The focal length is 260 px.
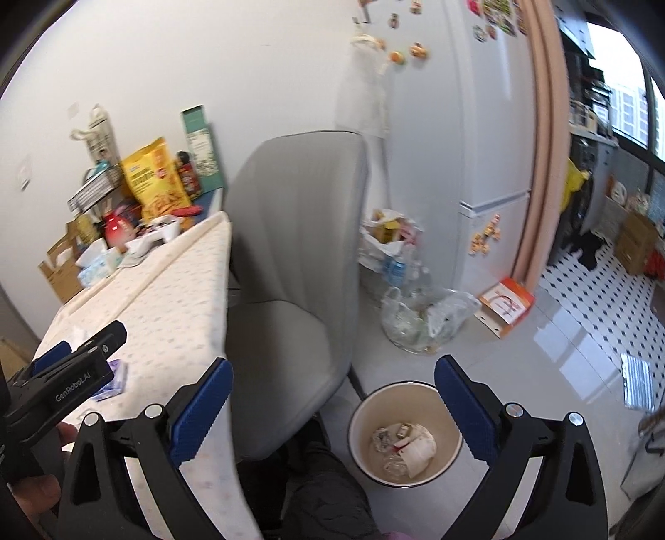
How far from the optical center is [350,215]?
1.293 feet

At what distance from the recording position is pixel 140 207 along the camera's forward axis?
755mm

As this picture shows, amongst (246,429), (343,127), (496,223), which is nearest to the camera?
(246,429)

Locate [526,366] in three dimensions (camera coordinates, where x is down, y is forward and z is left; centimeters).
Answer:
(35.5, 83.7, -84.8)

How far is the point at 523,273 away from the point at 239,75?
5.211ft

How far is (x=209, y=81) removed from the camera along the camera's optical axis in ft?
2.184

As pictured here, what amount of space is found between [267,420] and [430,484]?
60.6cm

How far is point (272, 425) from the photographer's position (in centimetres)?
48.2

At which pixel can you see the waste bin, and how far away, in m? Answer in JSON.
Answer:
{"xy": [405, 432], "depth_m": 0.621}

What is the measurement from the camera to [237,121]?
80.9 cm

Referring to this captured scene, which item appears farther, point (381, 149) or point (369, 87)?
point (381, 149)

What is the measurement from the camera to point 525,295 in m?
0.987

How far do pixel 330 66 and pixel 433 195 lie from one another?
699 mm

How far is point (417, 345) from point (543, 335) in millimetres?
687

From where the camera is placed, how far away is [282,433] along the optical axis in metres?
0.479

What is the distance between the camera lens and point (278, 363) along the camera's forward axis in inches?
23.66

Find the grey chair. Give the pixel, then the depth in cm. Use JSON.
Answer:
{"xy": [299, 266], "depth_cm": 65.5}

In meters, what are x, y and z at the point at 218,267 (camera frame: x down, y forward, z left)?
(-0.032, 0.435, 0.209)

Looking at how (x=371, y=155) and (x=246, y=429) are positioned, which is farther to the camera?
(x=371, y=155)
